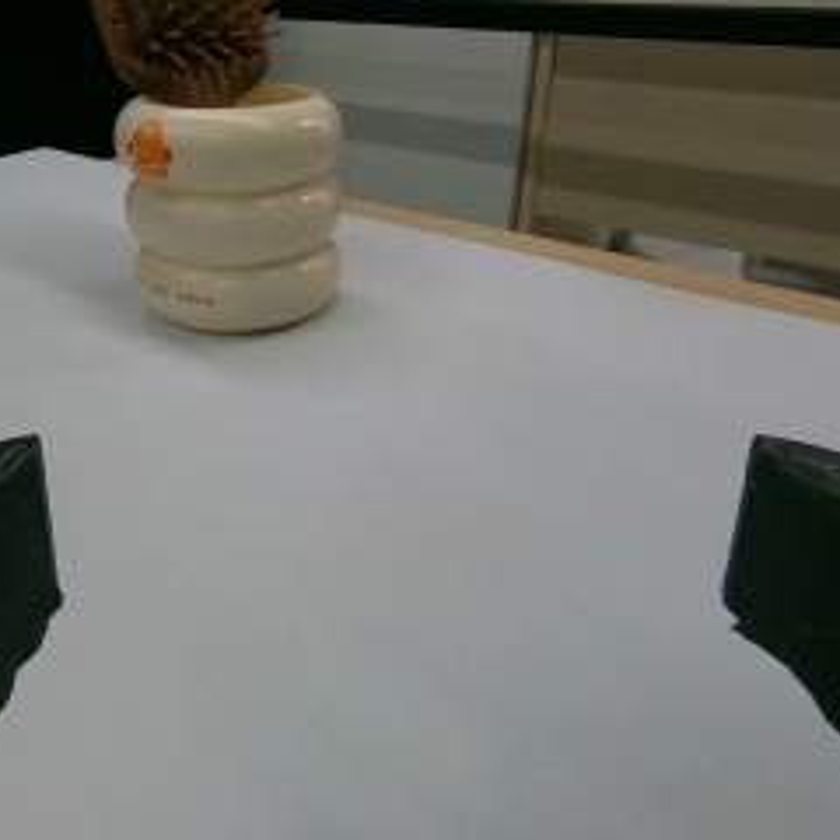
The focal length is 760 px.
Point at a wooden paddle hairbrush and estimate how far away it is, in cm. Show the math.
Location: (183, 43)
Endpoints: (110, 54), (267, 54)
Size in pixels = 267 − 110 = 157 px
Physical size ≈ 7.2 cm
Distance from the camera = focal length × physical size ÷ size in pixels = 760 × 7.2 ÷ 157 = 34.9 cm
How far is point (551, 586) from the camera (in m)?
0.22
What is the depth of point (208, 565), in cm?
22.5
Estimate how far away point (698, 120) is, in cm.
127.0
